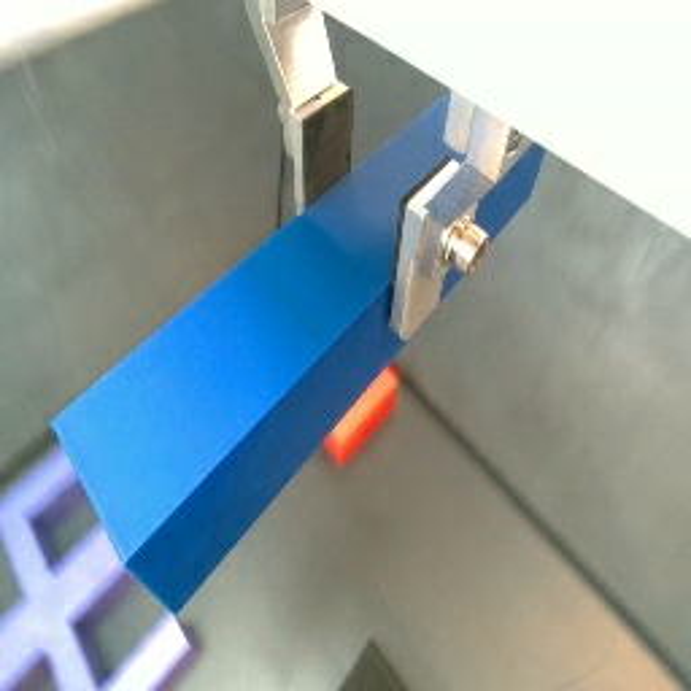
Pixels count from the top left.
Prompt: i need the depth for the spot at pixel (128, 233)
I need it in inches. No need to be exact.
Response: 15in.

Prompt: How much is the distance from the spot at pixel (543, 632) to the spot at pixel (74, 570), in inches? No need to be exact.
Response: 13in.

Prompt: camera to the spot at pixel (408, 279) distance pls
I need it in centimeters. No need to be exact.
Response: 13cm.

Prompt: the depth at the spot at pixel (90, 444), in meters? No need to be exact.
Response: 0.11m.

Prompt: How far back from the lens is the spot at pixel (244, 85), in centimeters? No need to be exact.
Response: 43cm.

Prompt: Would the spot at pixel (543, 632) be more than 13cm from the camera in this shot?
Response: Yes.

